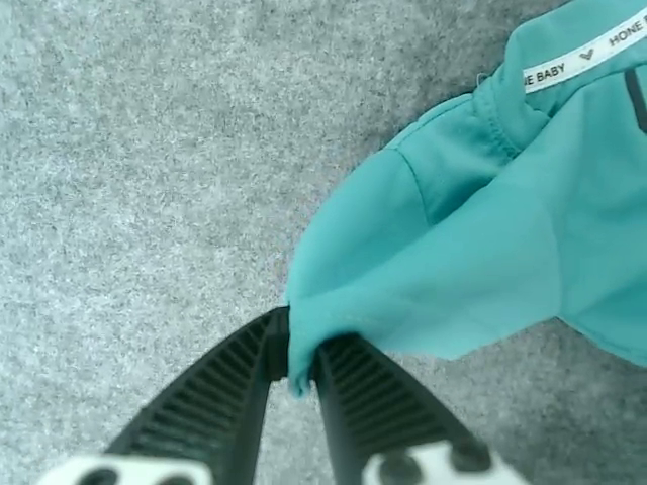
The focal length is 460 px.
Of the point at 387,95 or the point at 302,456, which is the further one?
the point at 302,456

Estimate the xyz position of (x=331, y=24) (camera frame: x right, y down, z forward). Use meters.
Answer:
(0.004, -0.095, 0.199)

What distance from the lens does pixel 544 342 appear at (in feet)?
0.710

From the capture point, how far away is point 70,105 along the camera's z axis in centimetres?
21.6

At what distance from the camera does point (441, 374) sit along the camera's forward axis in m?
0.223

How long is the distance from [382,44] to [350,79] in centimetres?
2.0

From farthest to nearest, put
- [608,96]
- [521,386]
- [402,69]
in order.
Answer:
[521,386] → [402,69] → [608,96]

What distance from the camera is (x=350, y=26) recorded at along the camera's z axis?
19.8 cm

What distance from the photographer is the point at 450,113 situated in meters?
0.188

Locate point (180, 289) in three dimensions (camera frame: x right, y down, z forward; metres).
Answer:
(-0.070, 0.023, 0.228)

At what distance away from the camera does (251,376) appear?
0.335 feet

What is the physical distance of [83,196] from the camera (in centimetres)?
22.4

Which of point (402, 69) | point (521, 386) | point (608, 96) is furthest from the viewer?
point (521, 386)

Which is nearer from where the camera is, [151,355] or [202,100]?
[202,100]

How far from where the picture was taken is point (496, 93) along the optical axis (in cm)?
18.3

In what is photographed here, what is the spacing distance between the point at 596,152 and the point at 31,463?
319 millimetres

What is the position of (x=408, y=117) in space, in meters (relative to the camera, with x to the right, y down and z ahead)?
(0.039, -0.056, 0.202)

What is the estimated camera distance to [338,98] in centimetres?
20.4

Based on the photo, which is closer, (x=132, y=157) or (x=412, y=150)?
(x=412, y=150)

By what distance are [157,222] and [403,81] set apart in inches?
5.24

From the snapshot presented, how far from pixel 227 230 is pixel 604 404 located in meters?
0.200

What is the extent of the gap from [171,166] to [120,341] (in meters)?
0.095
